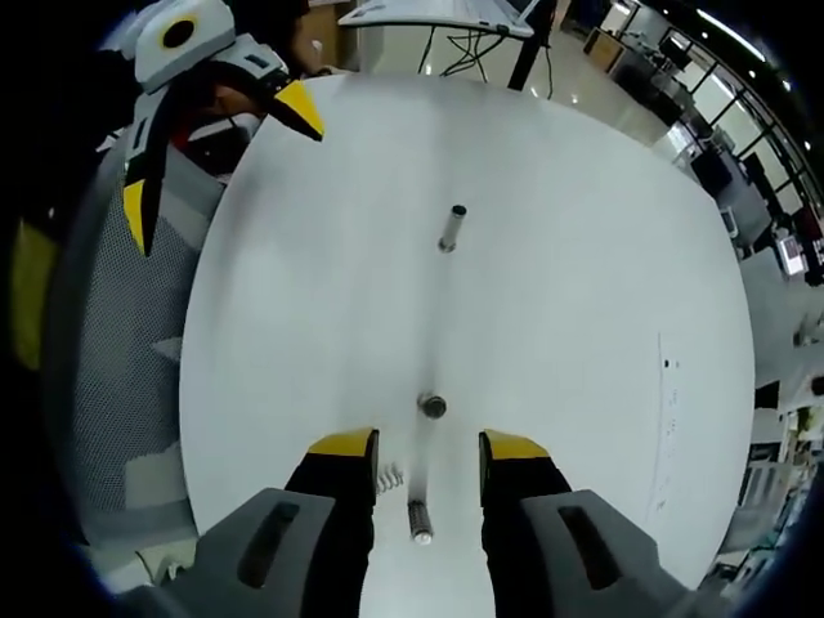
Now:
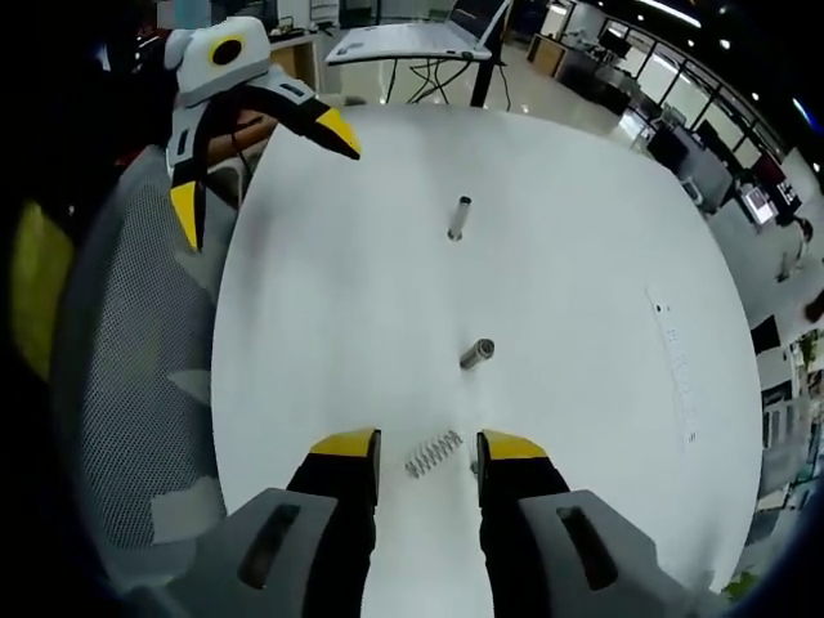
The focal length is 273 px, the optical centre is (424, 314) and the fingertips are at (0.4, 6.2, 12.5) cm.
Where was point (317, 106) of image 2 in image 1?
[277, 79]
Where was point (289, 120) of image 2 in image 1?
[253, 95]
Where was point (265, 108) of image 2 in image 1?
[232, 83]
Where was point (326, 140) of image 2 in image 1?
[288, 119]
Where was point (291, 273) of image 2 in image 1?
[269, 262]
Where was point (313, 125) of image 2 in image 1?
[273, 101]
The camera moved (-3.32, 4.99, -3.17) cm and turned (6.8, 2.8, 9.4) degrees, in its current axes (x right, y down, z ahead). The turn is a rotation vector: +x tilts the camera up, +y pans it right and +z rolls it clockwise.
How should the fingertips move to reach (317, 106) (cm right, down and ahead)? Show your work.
Same point in image 1: (277, 79)
Lens distortion: too large to triangulate
Depth by eye ≈ 15.2 cm
Right of the camera ≈ -8.2 cm
Down from the camera ≈ -16.0 cm
From the fingertips = (right, down, depth) − fingertips = (-8.2, -16.0, 15.2) − (0.4, 6.2, 12.5) = (-8.6, -22.2, 2.7) cm
If I closed now, would that point be between the fingertips? no
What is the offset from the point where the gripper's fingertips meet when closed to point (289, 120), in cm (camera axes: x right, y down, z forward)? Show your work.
Same point in image 1: (253, 95)
Lens distortion: too large to triangulate
Depth by eye ≈ 15.5 cm
Right of the camera ≈ -10.7 cm
Down from the camera ≈ -15.3 cm
From the fingertips = (right, down, depth) − fingertips = (-10.7, -15.3, 15.5) − (0.4, 6.2, 12.5) = (-11.1, -21.5, 3.0) cm
If I closed now, would that point be between the fingertips? no
